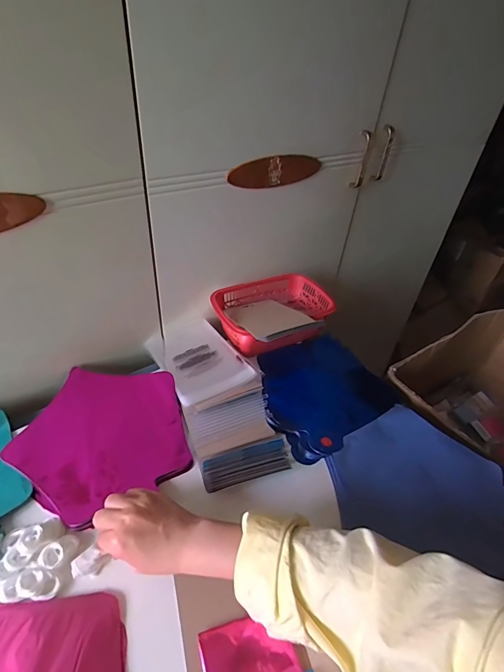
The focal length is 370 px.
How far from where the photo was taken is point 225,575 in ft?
1.124

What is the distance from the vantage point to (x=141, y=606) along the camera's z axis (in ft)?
1.240

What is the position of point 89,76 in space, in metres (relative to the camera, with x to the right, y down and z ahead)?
(-0.356, -0.569, 0.803)

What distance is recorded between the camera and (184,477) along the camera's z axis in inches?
19.12

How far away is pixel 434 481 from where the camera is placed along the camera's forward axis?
513 millimetres

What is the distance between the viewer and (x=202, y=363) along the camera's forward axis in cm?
63.2

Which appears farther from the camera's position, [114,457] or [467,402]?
[467,402]

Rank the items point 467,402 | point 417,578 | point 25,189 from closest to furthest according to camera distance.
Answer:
point 417,578 → point 25,189 → point 467,402

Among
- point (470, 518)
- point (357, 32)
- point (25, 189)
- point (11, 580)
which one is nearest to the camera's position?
point (11, 580)

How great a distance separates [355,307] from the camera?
57.12 inches

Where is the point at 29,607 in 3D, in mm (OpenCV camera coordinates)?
(-222, 270, 364)

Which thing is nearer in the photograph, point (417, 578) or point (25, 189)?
point (417, 578)

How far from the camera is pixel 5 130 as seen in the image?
823 millimetres

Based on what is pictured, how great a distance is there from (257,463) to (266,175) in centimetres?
46.1

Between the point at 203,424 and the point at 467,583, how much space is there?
13.70 inches

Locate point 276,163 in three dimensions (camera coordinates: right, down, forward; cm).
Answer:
(4.1, -28.9, 61.4)

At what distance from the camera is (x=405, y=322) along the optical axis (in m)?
1.459

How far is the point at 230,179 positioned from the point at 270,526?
0.500 meters

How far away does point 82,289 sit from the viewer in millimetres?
654

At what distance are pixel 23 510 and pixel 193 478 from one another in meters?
0.204

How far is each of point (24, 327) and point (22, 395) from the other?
114 mm

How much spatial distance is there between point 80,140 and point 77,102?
0.078 metres

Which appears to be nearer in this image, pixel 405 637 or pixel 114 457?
pixel 405 637
